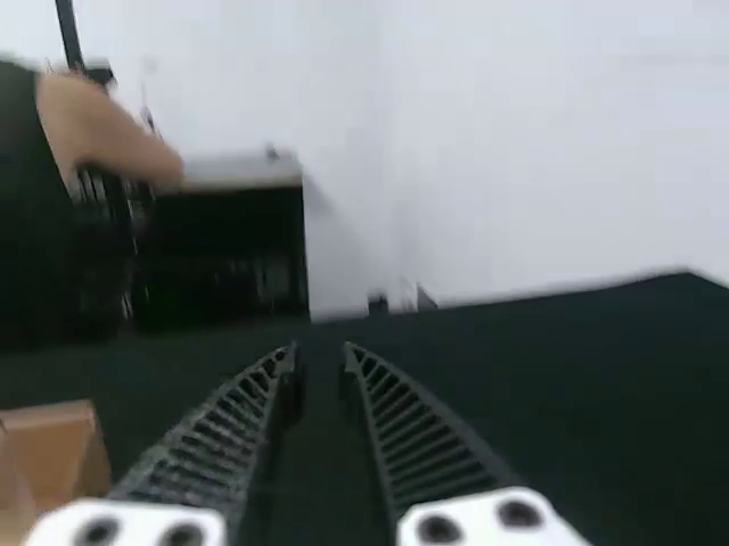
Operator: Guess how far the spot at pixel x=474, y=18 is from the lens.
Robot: 94.1 centimeters
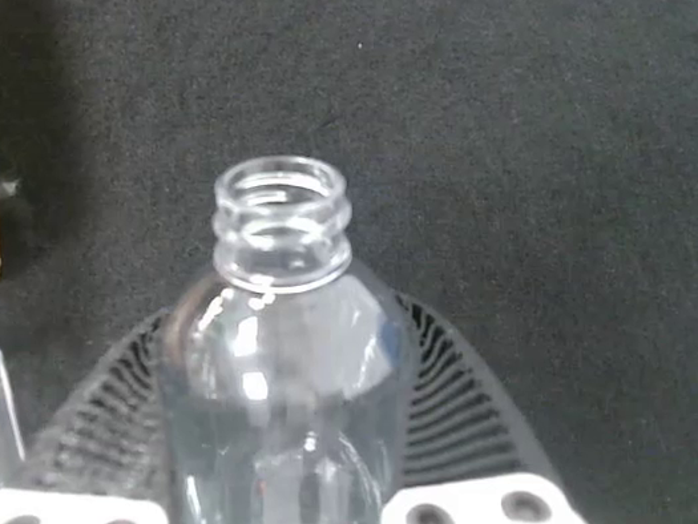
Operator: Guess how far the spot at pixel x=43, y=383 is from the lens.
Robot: 18.6 centimeters
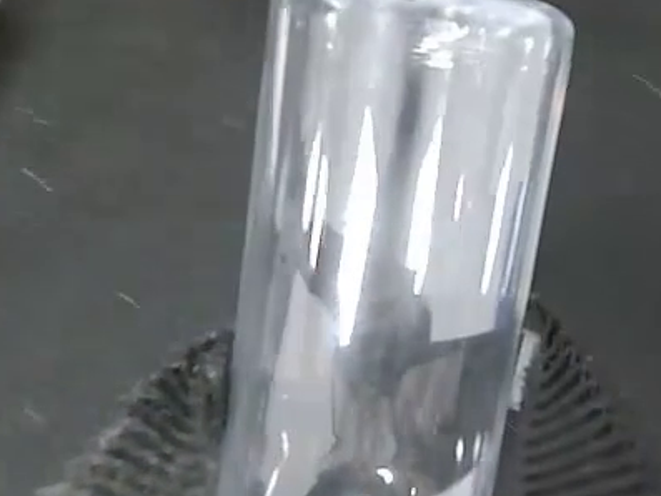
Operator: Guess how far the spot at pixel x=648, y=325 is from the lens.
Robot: 19.7 centimeters
